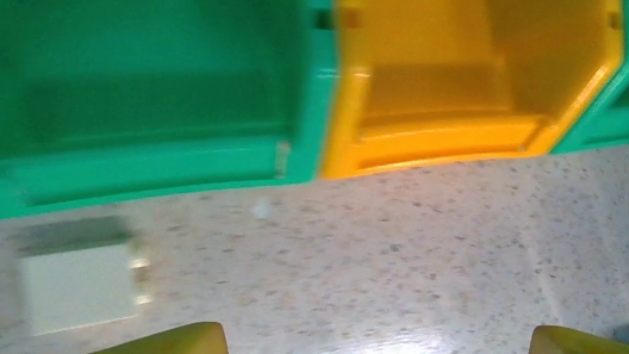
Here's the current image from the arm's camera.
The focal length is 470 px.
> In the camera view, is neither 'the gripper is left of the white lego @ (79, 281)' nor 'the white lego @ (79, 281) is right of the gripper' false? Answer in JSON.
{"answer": "no"}
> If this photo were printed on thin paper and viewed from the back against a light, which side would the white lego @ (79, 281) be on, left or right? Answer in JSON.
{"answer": "right"}
